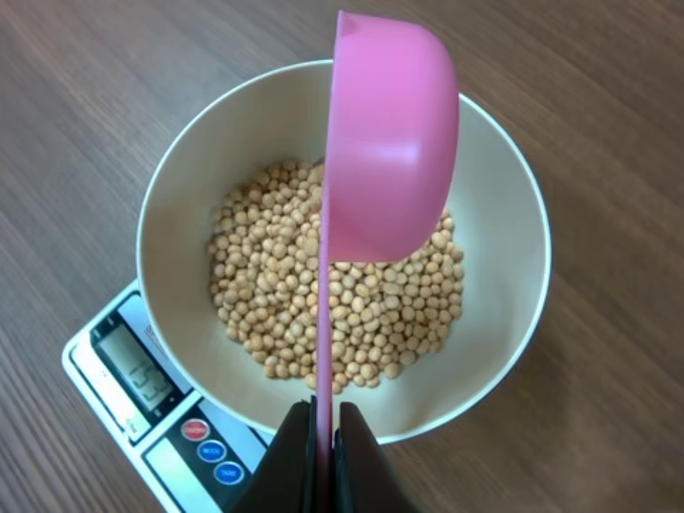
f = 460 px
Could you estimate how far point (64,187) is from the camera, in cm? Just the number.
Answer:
30.7
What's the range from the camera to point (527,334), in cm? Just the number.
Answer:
17.4
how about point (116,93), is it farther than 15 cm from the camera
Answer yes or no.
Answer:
yes
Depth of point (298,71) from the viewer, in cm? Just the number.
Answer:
21.6
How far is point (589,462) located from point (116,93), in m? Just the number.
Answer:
0.388
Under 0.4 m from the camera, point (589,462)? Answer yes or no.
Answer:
yes
